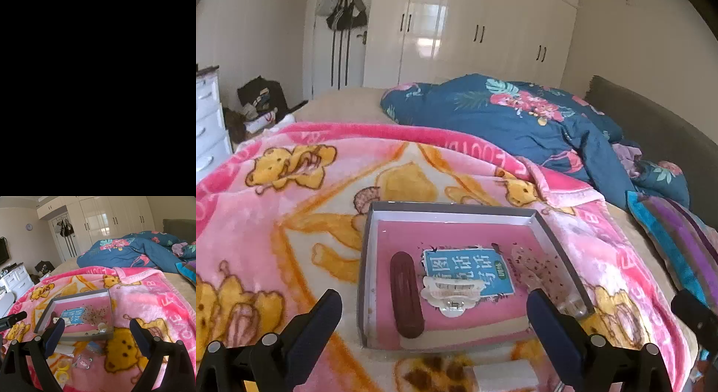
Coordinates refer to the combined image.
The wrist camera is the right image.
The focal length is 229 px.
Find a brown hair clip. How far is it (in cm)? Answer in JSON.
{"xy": [406, 294], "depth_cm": 26.9}
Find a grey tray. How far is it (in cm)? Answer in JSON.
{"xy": [366, 253], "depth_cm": 28.6}
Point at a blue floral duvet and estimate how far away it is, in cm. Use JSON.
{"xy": [525, 116], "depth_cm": 52.9}
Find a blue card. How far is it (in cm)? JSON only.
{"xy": [466, 272], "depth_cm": 31.3}
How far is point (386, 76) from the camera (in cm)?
207.1
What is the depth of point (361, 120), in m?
0.770
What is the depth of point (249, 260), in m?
0.254
